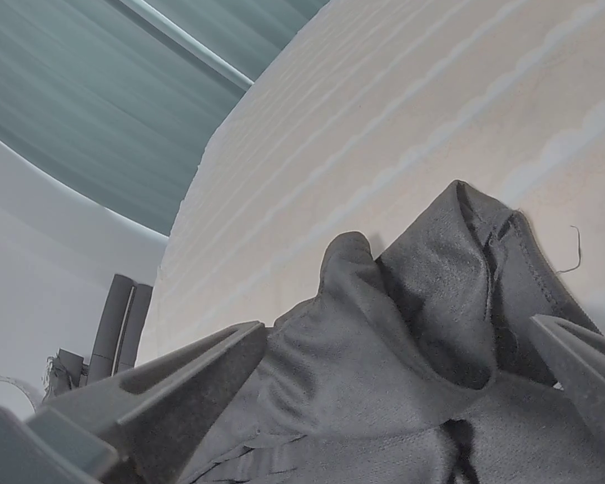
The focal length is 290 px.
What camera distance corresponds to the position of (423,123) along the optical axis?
20.0 cm

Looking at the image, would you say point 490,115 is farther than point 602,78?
Yes

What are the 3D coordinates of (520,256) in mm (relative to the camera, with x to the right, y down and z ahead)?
(98, 11, 108)

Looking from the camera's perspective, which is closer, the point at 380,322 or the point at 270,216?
the point at 380,322

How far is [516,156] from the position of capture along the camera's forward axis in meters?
0.125

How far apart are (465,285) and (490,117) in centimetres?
11.4

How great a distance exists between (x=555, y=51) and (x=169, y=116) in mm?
1929

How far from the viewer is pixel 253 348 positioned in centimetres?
10.1

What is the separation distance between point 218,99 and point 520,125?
1.734 metres

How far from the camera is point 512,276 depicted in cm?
11.0

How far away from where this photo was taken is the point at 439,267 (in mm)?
136

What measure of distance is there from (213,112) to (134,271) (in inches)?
54.54

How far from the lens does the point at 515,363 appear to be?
0.095 meters

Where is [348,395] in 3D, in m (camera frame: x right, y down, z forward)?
(0.021, 0.087, 0.156)

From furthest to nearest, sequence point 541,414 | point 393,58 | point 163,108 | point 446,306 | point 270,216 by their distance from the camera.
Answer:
1. point 163,108
2. point 270,216
3. point 393,58
4. point 446,306
5. point 541,414

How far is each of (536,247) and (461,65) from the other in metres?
0.174

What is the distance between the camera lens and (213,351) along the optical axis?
8.5 cm

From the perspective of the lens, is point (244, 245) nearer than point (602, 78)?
No

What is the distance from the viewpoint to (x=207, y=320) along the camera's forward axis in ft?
1.399

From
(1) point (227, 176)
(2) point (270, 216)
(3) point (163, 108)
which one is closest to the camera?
(2) point (270, 216)

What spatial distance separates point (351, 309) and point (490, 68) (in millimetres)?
199

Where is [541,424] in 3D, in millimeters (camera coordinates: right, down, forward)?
(81, 76, 77)

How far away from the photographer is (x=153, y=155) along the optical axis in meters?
1.878
